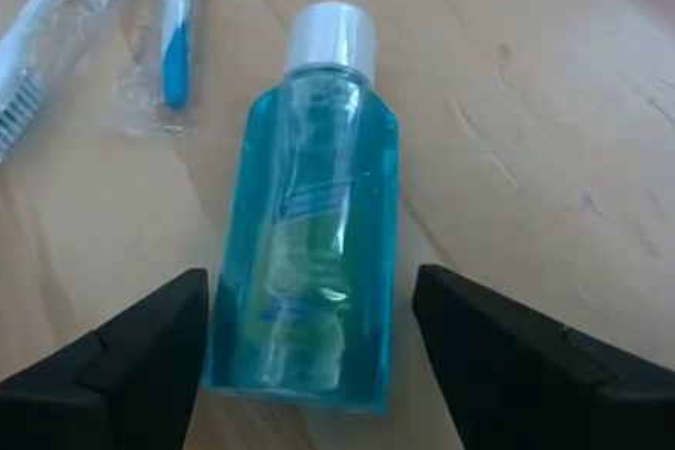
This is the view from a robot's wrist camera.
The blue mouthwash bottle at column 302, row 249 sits 16 mm from the gripper's fingertips.
